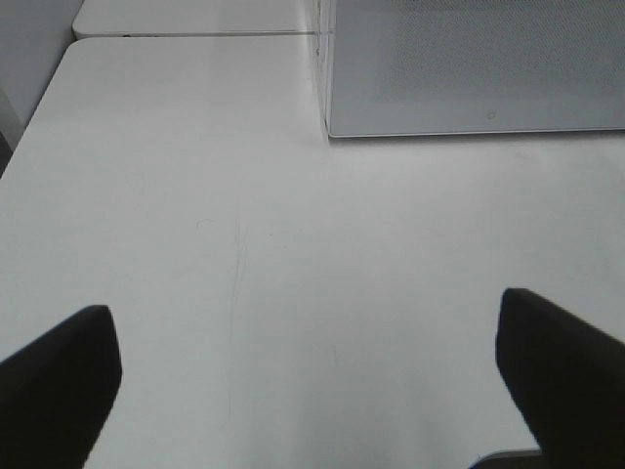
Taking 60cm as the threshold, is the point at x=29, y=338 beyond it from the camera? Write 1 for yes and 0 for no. 0
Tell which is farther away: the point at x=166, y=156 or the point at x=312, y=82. the point at x=312, y=82
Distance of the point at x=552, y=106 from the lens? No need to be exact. 52cm
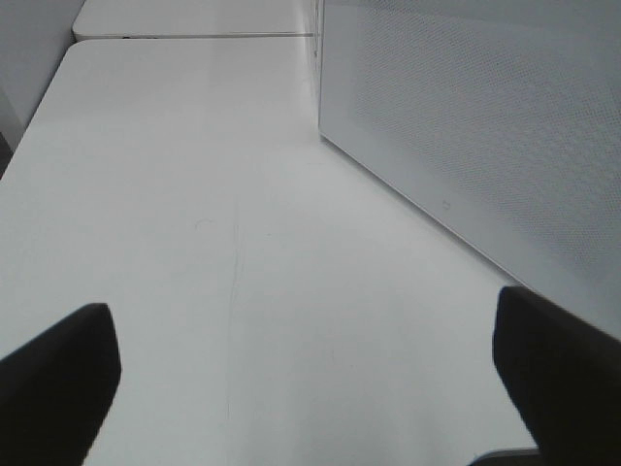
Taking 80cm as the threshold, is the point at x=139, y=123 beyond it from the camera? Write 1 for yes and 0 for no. 0
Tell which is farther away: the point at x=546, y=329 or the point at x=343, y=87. the point at x=343, y=87
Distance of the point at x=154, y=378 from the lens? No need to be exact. 37cm
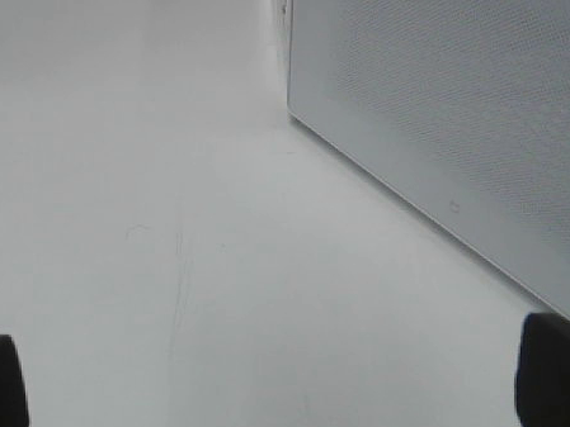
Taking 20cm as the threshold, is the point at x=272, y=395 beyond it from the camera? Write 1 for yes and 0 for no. 1
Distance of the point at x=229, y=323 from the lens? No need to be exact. 41cm
